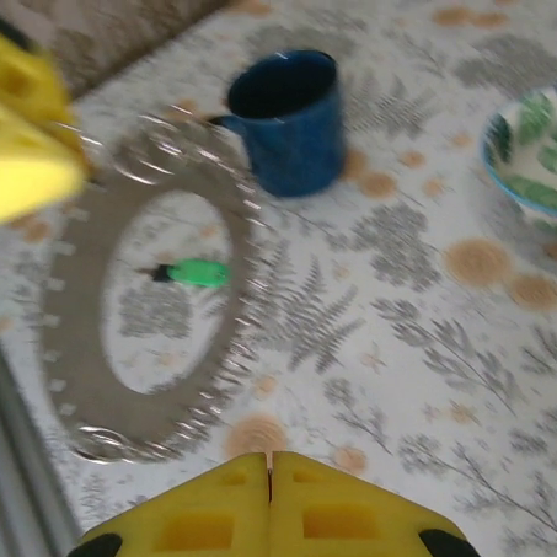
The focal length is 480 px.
the blue enamel mug near (289,118) breadth (metres): 0.086
